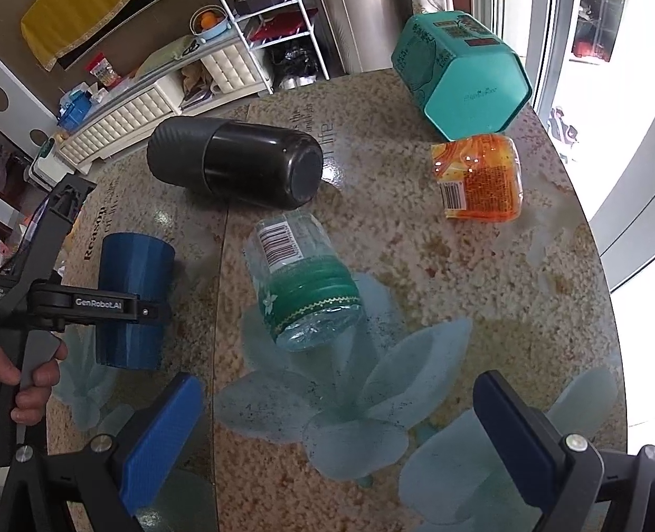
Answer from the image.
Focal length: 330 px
### The green-labelled plastic bottle is how far from the camera? Roughly is fine.
about 18 centimetres

### I want to know how far point [489, 290] is from the camera. Roughly is fine.
about 21 centimetres

### Is point [477, 184] more remote from the camera than point [540, 465]? True or false?
true

### At what distance from the camera does the teal hexagonal box appear? Roughly is fine.
about 19 centimetres

### What's the depth of the black carbon-pattern tumbler in this frame? Roughly is fine.
about 24 centimetres

### is there an orange packet here
True or false?
true

